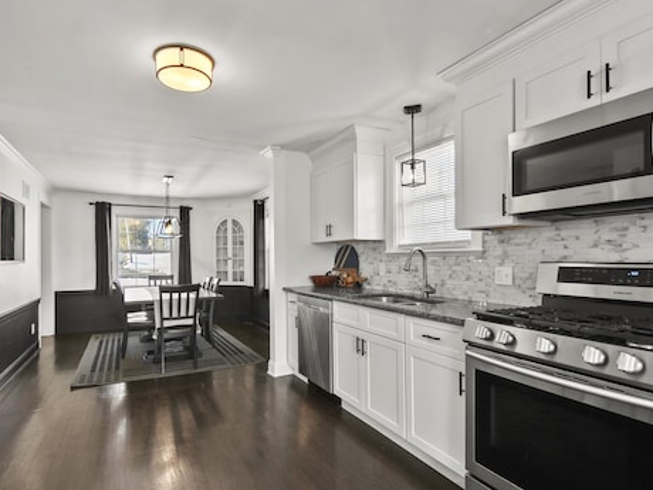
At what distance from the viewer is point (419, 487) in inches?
82.7

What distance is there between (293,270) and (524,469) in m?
2.87

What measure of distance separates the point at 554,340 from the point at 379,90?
2007 millimetres

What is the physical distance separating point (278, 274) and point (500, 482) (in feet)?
9.15

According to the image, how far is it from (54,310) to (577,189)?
23.3 feet

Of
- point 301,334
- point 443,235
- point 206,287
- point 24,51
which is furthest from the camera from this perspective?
point 206,287

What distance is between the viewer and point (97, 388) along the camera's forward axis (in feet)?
11.5

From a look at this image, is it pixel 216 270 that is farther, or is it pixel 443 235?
pixel 216 270

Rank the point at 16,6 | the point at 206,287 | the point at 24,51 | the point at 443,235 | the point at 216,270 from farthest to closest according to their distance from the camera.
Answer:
1. the point at 216,270
2. the point at 206,287
3. the point at 443,235
4. the point at 24,51
5. the point at 16,6

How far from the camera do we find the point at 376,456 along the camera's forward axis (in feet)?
7.96

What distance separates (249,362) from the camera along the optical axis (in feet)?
14.7

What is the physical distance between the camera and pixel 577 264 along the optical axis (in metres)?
2.17

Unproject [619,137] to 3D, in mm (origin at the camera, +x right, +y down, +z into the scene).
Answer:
(1217, -444, 1791)

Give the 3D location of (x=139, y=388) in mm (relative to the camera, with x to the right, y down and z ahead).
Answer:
(-1810, 1389, 3552)

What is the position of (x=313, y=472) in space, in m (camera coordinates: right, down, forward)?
(-0.08, 1.33, 2.21)

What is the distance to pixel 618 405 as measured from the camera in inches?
54.9

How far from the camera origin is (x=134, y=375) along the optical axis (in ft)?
12.8

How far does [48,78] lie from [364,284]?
3.03 meters

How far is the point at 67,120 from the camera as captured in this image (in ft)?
10.4

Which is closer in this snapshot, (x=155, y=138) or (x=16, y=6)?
(x=16, y=6)

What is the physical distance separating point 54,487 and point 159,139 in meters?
3.02

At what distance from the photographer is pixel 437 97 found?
3019mm

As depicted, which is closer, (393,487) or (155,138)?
(393,487)
